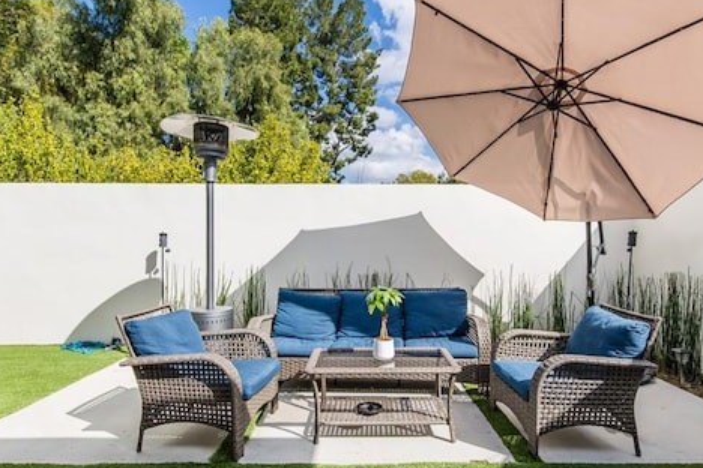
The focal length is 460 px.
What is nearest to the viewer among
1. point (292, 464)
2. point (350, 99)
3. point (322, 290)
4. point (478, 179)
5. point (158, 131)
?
point (292, 464)

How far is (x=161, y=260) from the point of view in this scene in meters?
6.35

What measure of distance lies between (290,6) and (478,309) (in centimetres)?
1651

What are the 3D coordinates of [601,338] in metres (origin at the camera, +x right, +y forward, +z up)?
(1.90, 3.42, -0.80)

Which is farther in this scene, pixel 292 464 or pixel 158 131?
pixel 158 131

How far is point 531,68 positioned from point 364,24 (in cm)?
1782

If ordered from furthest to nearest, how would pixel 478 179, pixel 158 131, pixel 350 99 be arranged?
pixel 350 99
pixel 158 131
pixel 478 179

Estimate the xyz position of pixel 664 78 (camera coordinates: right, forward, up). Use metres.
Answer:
(2.25, 3.27, 1.11)

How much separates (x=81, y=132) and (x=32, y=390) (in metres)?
10.5

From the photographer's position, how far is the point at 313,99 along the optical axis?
19.1 metres

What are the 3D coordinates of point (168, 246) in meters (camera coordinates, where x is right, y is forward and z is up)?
(-2.54, 6.37, -0.18)

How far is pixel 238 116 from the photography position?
16079mm

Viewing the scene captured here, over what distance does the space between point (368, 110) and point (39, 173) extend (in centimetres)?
1448

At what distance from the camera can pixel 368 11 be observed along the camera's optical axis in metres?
19.7

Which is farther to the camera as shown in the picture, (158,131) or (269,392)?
(158,131)

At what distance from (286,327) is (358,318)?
0.78 metres

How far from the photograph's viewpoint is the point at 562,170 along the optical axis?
4229 millimetres

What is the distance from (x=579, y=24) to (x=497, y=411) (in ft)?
10.2

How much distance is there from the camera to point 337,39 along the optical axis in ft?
63.6

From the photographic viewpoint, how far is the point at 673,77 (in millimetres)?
3230

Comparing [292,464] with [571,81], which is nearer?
[292,464]

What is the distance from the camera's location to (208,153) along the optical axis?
4959mm

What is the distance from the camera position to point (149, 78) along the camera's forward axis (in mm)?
13695
